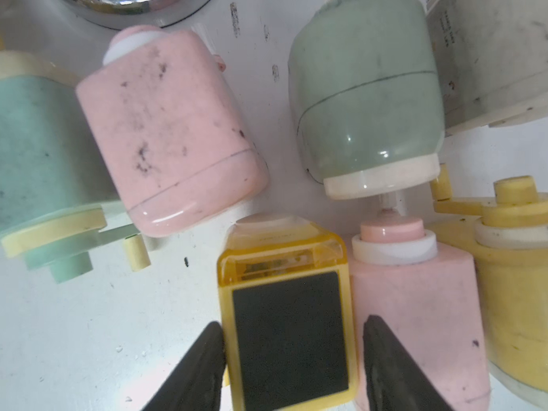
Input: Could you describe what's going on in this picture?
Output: Several small, glossy plastic gadgets in pastel pink, green and yellow lie close together on a pale, slightly marked surface. Two dark gripper fingers reach in from the bottom, on either side of a yellow one with a dark square face. Some of the gadgets have little crank handles, and a few are scuffed.
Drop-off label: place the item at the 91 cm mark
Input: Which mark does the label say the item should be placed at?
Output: The 91 cm mark
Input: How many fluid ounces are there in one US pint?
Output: One US pint is 16 US fluid ounces.
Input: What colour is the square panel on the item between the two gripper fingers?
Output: The square panel is a very dark grey, almost black.
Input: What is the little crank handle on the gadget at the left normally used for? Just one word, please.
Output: Turning
